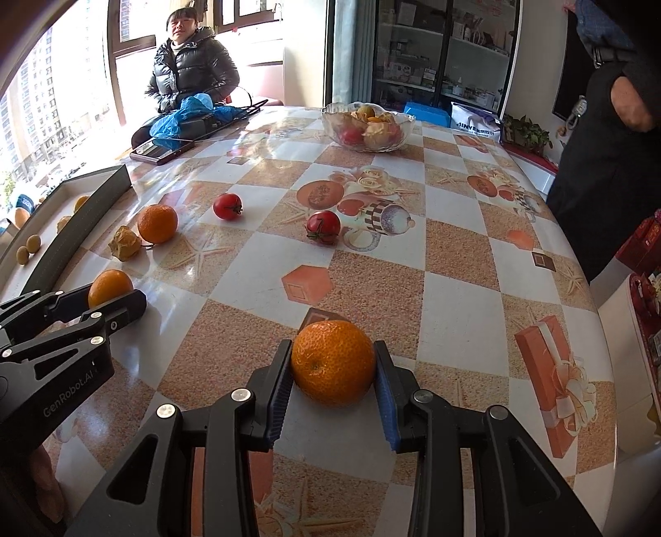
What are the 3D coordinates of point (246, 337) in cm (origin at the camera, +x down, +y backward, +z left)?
(3.0, -13.4, 4.8)

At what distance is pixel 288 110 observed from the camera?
0.452 metres

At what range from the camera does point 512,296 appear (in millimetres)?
156

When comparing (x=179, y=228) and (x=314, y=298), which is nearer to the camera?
(x=314, y=298)

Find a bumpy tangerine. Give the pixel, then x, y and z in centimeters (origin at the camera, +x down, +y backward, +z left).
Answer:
(333, 363), at (3.1, -9.5, 0.0)

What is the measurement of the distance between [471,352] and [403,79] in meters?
1.863

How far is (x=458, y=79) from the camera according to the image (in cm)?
114.8

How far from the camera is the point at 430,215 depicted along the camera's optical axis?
212 millimetres

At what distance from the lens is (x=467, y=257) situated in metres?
0.180

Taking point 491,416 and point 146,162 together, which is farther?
point 146,162

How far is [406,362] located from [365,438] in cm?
4.6

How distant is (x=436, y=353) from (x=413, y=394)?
63mm

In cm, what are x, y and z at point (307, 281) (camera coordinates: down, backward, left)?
(0.0, -16.0, 1.6)

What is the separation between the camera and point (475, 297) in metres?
0.155

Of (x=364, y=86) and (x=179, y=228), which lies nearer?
(x=179, y=228)

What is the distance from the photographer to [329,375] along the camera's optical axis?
93 mm

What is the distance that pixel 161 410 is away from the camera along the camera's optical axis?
0.199 feet

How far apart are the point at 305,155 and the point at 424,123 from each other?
12.25 inches
